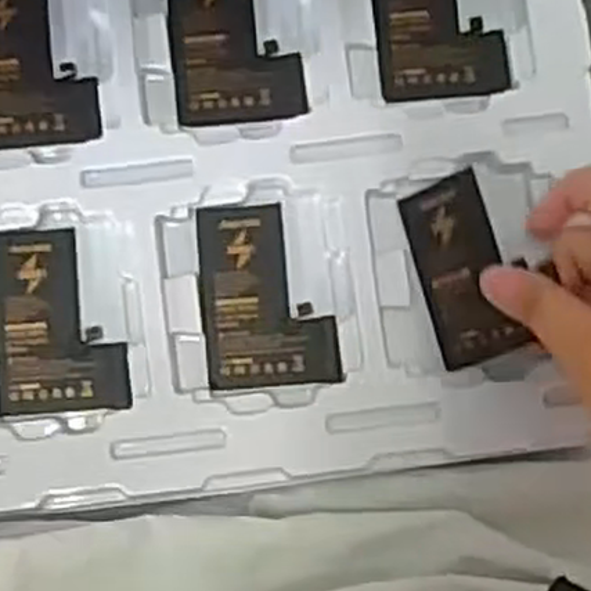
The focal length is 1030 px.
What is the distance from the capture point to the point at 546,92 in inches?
18.23

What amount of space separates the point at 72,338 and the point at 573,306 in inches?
8.31

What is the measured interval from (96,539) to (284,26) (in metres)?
0.241

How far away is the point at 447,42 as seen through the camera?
47.5 centimetres

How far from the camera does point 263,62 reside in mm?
469

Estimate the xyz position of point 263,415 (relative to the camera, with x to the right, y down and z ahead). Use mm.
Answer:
(-14, 52, 440)

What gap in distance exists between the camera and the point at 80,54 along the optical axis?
1.536ft

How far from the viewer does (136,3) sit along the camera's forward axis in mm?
469

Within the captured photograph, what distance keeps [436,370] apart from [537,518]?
7.5 cm

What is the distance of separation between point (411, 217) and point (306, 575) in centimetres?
16.2

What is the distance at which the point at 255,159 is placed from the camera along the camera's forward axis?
46.0cm

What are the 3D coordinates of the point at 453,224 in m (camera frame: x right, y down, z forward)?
(0.068, -0.030, 0.449)

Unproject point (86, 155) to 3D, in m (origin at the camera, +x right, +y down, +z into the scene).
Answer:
(-0.092, -0.062, 0.456)

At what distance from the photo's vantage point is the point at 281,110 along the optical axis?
18.33 inches

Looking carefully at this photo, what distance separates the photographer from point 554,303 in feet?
1.295

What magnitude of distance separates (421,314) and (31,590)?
0.655ft

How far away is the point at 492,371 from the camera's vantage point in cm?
44.6

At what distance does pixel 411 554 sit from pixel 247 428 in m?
0.088
